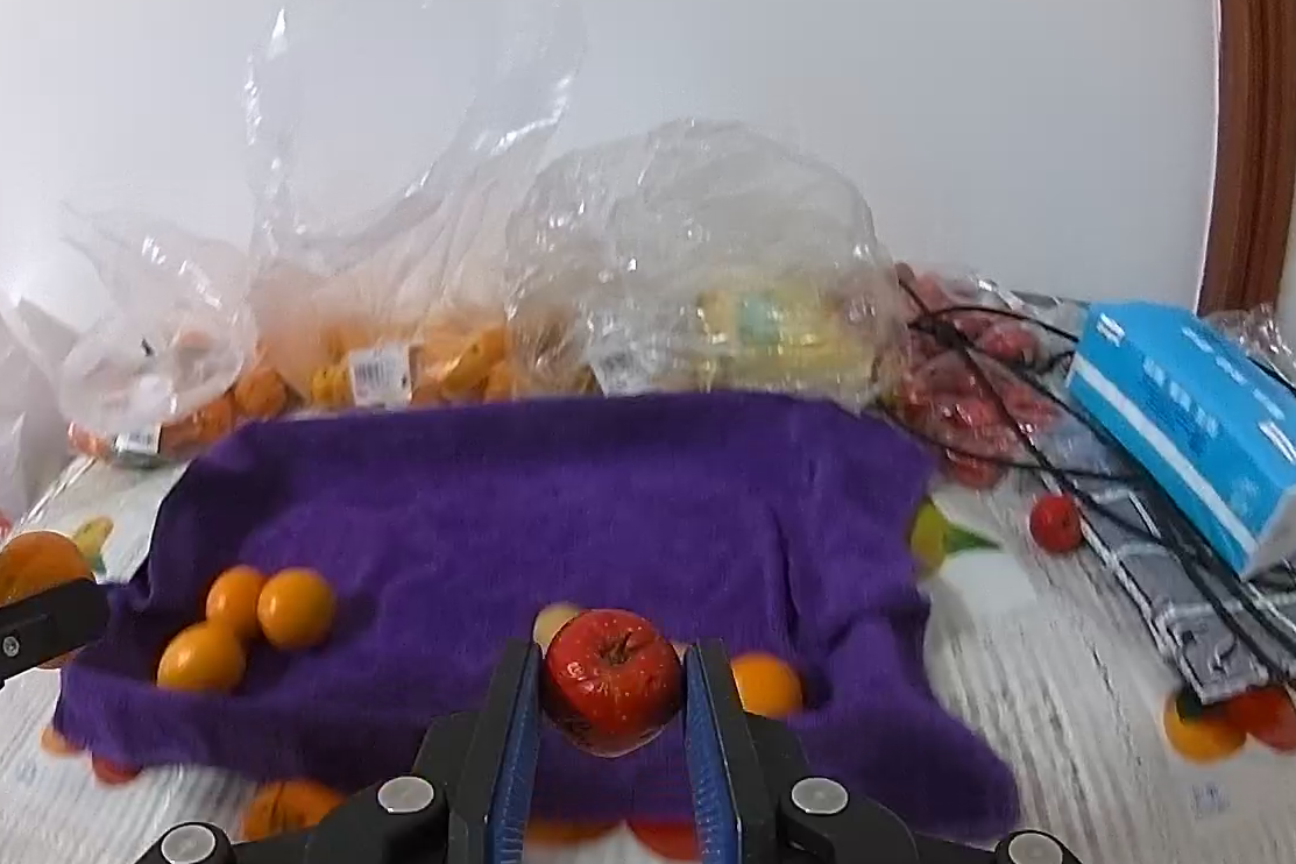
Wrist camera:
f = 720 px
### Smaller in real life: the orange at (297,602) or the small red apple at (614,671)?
small red apple

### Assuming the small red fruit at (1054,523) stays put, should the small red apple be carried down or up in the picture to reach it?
up

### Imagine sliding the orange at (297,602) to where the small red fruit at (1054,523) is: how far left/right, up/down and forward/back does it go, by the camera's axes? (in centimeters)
right: 33, up: 3, forward: 0

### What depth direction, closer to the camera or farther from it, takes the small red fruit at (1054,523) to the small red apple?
closer

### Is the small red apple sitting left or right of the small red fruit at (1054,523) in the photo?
left

